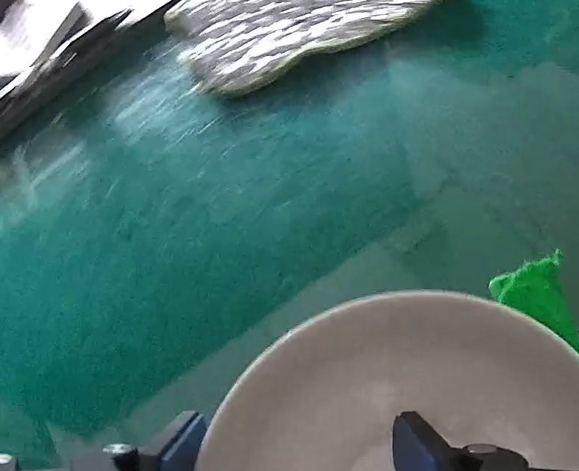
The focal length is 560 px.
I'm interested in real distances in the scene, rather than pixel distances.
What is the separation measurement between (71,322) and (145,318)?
0.129 ft

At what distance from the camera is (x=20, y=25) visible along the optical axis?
35.5 centimetres

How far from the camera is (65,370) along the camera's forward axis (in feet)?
0.72

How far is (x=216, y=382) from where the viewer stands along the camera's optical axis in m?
0.20

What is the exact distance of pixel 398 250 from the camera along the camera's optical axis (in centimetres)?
20.9

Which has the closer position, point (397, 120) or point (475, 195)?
point (475, 195)

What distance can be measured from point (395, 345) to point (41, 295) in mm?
183

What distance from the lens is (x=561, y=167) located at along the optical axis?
209 mm

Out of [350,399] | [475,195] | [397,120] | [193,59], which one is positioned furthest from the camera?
[193,59]

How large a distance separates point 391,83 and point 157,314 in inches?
5.95

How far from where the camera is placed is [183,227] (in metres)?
0.24

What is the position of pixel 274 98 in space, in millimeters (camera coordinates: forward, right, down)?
(271, -7, -69)

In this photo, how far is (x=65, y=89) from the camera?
1.078 ft

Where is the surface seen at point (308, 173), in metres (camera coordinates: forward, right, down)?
(0.240, 0.008, -0.027)

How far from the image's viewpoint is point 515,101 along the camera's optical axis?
23.3cm

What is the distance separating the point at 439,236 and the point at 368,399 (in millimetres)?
92

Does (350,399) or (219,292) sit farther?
(219,292)

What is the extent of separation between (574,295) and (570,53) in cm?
13.4

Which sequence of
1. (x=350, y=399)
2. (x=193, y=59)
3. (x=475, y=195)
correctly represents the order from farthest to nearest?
(x=193, y=59), (x=475, y=195), (x=350, y=399)

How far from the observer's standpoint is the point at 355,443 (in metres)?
0.13

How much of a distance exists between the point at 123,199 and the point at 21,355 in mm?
90

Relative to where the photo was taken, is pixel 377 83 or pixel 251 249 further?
pixel 377 83

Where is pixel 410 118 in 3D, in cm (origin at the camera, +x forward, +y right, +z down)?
(24.2, 5.4, -5.3)
